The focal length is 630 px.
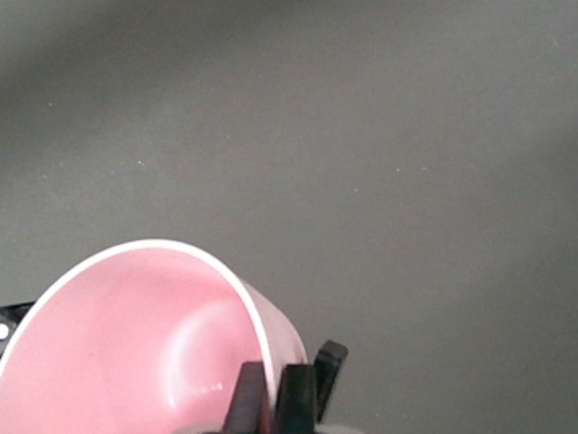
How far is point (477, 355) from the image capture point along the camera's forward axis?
1.926ft

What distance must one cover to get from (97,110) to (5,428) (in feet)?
1.585

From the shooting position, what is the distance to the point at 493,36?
0.529 metres

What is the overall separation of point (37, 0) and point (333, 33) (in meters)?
0.289

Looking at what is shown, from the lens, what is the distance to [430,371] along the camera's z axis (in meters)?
0.599

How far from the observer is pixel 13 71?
616 millimetres

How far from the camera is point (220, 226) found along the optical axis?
23.96 inches

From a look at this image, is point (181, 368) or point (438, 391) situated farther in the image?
point (438, 391)

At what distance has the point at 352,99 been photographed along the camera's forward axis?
1.841 feet

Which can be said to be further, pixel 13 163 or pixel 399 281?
pixel 13 163

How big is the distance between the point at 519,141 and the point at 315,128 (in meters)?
0.181

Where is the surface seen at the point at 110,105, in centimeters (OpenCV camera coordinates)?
(-17.3, -10.8, 60.5)

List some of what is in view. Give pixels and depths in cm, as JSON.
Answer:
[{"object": "cup", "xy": [123, 365], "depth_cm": 20.4}]

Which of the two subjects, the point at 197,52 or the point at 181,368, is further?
the point at 197,52

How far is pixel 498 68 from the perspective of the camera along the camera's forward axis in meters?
0.533

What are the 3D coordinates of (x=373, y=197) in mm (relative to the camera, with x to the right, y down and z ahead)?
(78, -18, 576)

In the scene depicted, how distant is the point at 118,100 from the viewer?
60.3cm

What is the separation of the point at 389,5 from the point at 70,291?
44.3 cm
